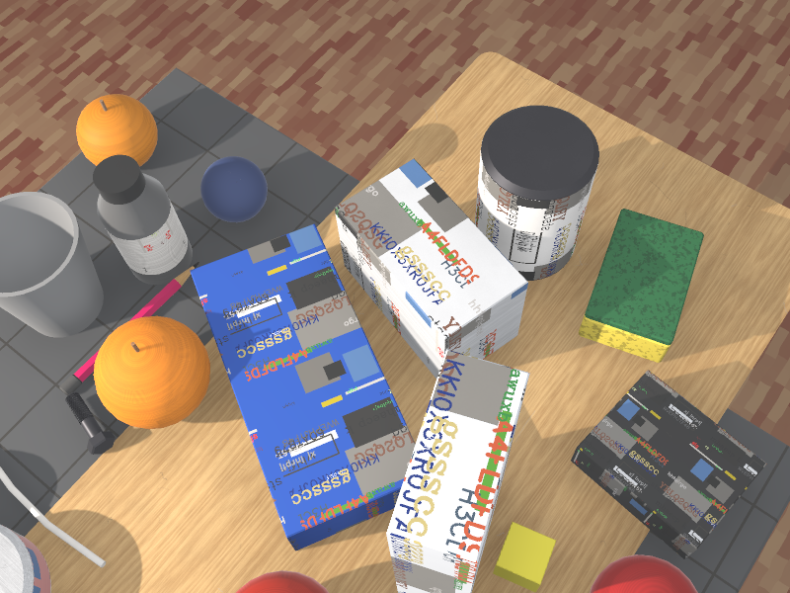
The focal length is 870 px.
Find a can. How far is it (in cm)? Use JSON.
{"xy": [535, 186], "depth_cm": 53.0}
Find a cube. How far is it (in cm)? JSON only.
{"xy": [524, 556], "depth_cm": 50.8}
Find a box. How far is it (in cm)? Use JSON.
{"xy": [668, 464], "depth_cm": 52.8}
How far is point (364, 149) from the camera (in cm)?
165.3
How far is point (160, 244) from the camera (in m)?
0.60
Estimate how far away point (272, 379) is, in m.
0.56
